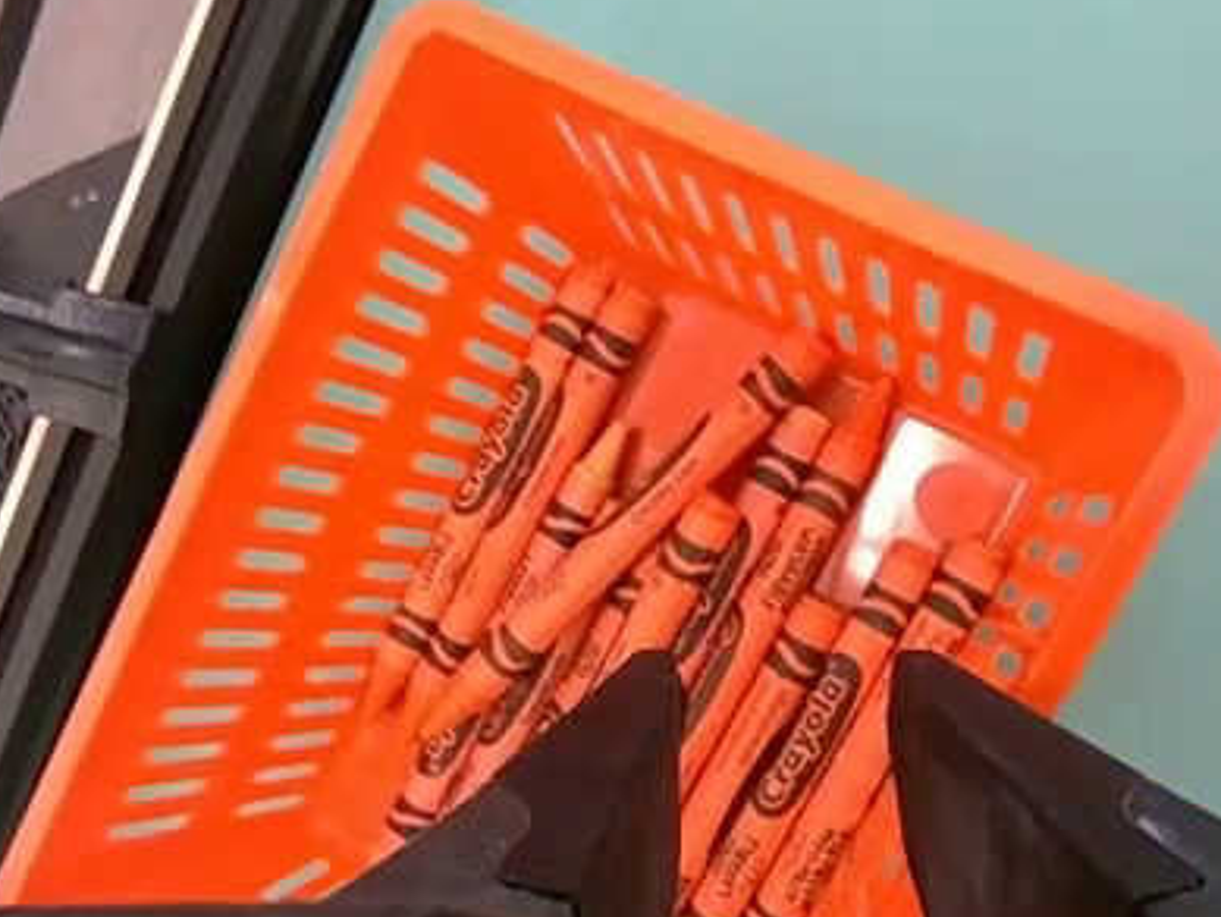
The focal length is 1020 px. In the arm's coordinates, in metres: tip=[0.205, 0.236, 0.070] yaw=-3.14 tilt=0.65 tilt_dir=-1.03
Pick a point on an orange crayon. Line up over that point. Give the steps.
Orange crayon: at (971, 566)
Where the gripper would land: (864, 708)
Gap right in the picture ≈ 0.016 m
Gap up in the picture ≈ 0.019 m
Picture right, in the arm's axes = (cos(yaw), sin(yaw)) = (cos(-3.14), sin(-3.14)) = (-1.000, -0.002)
Picture up, in the arm's axes = (-sin(yaw), cos(yaw)) = (0.002, -1.000)
Move = gap right × picture right + gap up × picture up = 0.016 × (-1.000, -0.002) + 0.019 × (0.002, -1.000) = (-0.016, -0.019) m
Target = tip + move = (0.205, 0.236) + (-0.016, -0.019) = (0.189, 0.217) m
Distance to move = √((-0.016)² + (-0.019)²) = 0.025 m
Lined up to begin with (within 0.02 m)? 0.025 ≥ 0.02, so no
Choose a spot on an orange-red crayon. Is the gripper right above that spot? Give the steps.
Orange-red crayon: at (516, 642)
Where the gripper would land: (864, 708)
Gap right in the picture ≈ -0.054 m
Gap up in the picture ≈ 0.010 m
Picture right, in the arm's axes = (cos(yaw), sin(yaw)) = (cos(-3.14), sin(-3.14)) = (-1.000, -0.002)
Picture up, in the arm's axes = (-sin(yaw), cos(yaw)) = (0.002, -1.000)
Move = gap right × picture right + gap up × picture up = -0.054 × (-1.000, -0.002) + 0.010 × (0.002, -1.000) = (0.054, -0.010) m
Target = tip + move = (0.205, 0.236) + (0.054, -0.010) = (0.259, 0.226) m
Distance to move = √(0.054² + (-0.010)²) = 0.055 m
Lined up (within 0.02 m)? 0.055 ≥ 0.02, so no
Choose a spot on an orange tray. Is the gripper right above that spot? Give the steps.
Orange tray: at (516, 164)
Where the gripper would land: (864, 708)
Gap right in the picture ≈ -0.041 m
Gap up in the picture ≈ 0.076 m
Picture right, in the arm's axes = (cos(yaw), sin(yaw)) = (cos(-3.14), sin(-3.14)) = (-1.000, -0.002)
Picture up, in the arm's axes = (-sin(yaw), cos(yaw)) = (0.002, -1.000)
Move = gap right × picture right + gap up × picture up = -0.041 × (-1.000, -0.002) + 0.076 × (0.002, -1.000) = (0.041, -0.076) m
Target = tip + move = (0.205, 0.236) + (0.041, -0.076) = (0.246, 0.160) m
Distance to move = √(0.041² + (-0.076)²) = 0.086 m
Lined up (within 0.02 m)? 0.086 ≥ 0.02, so no
